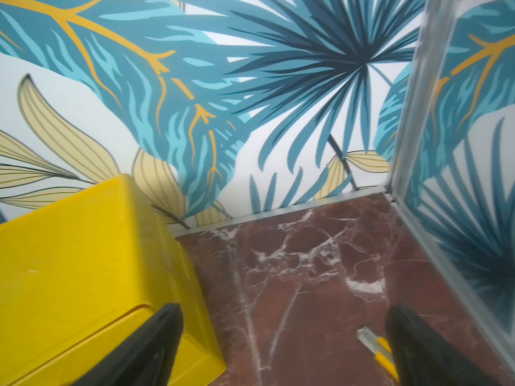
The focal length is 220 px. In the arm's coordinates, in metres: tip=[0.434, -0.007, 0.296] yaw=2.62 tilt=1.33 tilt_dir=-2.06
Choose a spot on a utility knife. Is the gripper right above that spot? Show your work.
Utility knife: at (382, 354)
Spot straight below the gripper: below the image
Gap right in the image ≈ 0.097 m
Gap up in the image ≈ 0.050 m
Image right, in the arm's axes = (cos(yaw), sin(yaw)) = (cos(2.62), sin(2.62)) = (-0.867, 0.498)
Image up, in the arm's axes = (-sin(yaw), cos(yaw)) = (-0.498, -0.867)
Move = gap right × image right + gap up × image up = 0.097 × (-0.867, 0.498) + 0.050 × (-0.498, -0.867) = (-0.109, 0.005) m
New position = tip + move = (0.434, -0.007) + (-0.109, 0.005) = (0.325, -0.002) m
Length of the move = √((-0.109)² + 0.005²) = 0.109 m
Lined up (within 0.02 m)? 0.109 ≥ 0.02, so no
